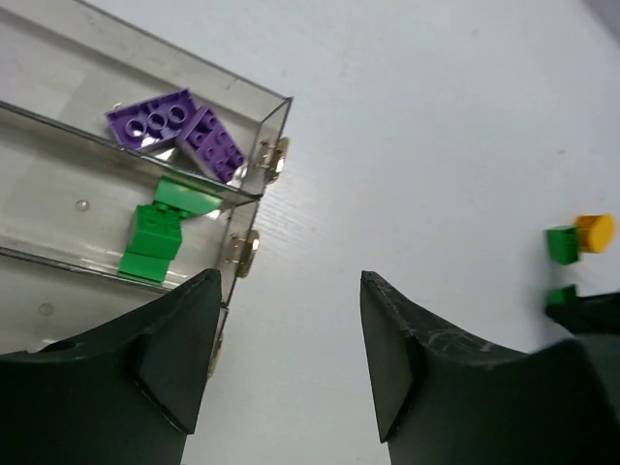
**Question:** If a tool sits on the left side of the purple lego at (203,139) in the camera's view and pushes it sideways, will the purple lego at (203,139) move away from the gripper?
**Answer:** no

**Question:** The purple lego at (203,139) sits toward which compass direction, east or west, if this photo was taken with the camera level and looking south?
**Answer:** east

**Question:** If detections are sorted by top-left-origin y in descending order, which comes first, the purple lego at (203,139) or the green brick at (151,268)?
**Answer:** the green brick

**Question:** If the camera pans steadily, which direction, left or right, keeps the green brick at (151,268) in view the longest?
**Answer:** left

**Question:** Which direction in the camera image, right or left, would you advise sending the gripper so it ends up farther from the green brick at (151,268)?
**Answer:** right

